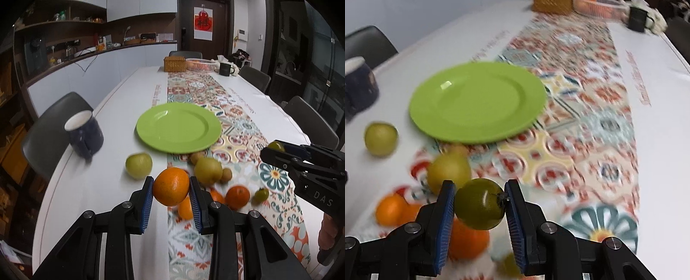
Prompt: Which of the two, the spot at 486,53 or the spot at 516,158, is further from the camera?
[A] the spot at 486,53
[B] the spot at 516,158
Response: [A]

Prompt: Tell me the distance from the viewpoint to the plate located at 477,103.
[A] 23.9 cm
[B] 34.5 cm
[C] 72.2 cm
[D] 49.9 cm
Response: [B]

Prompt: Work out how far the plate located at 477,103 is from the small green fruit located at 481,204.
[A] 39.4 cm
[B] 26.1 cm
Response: [B]

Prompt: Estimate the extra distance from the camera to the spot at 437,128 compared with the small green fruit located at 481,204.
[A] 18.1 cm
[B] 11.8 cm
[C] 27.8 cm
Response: [A]

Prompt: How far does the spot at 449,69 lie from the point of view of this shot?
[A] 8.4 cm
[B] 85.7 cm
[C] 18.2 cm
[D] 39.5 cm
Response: [D]

